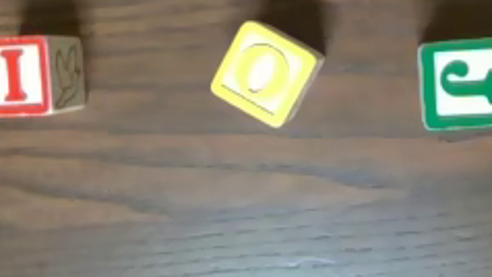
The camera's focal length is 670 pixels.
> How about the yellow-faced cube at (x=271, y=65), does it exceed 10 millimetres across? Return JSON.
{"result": true}
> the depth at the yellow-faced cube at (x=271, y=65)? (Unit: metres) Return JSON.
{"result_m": 0.239}
